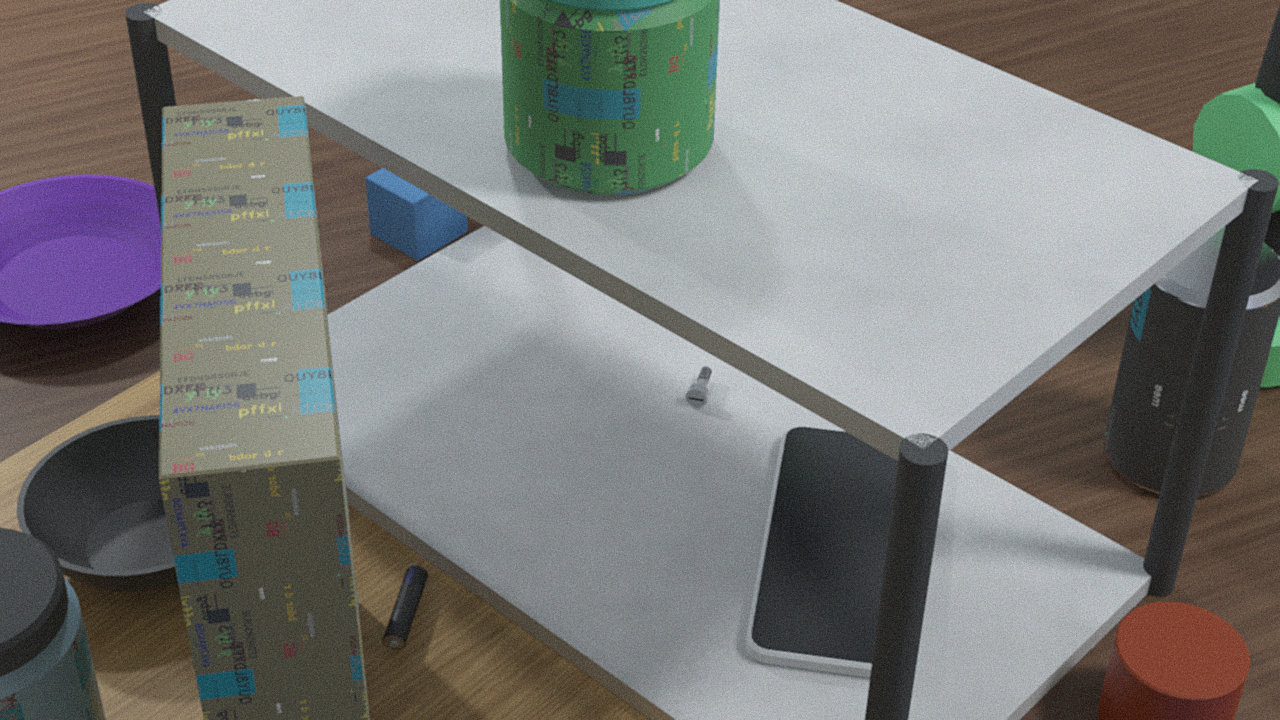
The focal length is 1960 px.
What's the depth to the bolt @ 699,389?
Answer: roughly 98.1 cm
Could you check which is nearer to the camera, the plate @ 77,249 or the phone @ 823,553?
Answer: the phone
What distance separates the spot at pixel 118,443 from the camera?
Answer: roughly 93.8 cm
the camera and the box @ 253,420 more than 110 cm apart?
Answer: no
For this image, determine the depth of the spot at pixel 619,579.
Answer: roughly 89.2 cm
